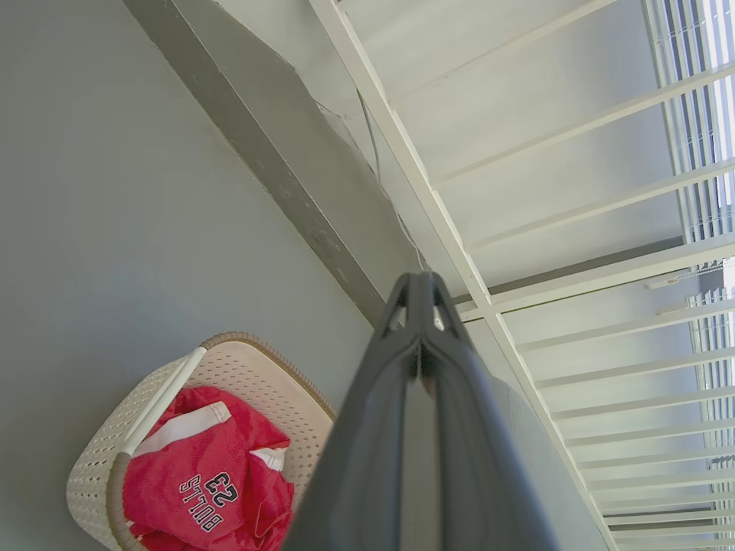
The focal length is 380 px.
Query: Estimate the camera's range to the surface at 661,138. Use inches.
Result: It's about 31.4 in away.
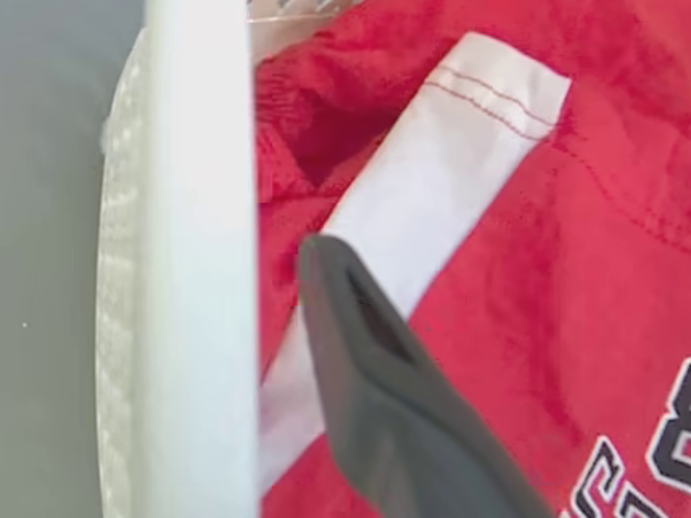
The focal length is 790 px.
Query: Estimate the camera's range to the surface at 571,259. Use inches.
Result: It's about 7.0 in away.
